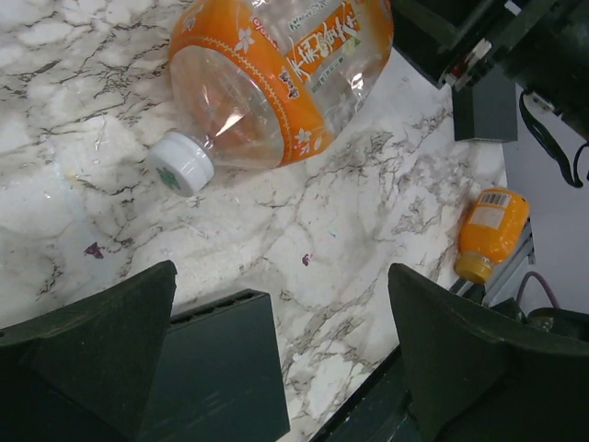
Question: Compute the norm of the vector from the black plate located at (216, 350) to the small orange bottle located at (492, 226).
Answer: 36.9 cm.

Question: If I'm looking through this camera, how far away is the small orange bottle located at (492, 226)?
Answer: 43.5 cm.

Question: How much farther away does the black plate located at (216, 350) sit than the white cap located at (181, 164)?
Answer: 5.3 cm.

Question: From where this photo was taken, how far away is the spot at (355, 157)?
Answer: 33.0 cm.

Question: Is the spot at (332, 115) at less than 10 cm from the camera?
Answer: No.

Question: Figure out whether the spot at (437, 162) or the spot at (125, 341) is nearer the camera.
Answer: The spot at (125, 341).

Question: What's the z-distance of the spot at (226, 424) from the camera?
Answer: 21.7 cm.

Question: Estimate the distance from the camera to the spot at (217, 284).
Answer: 23.7 cm.

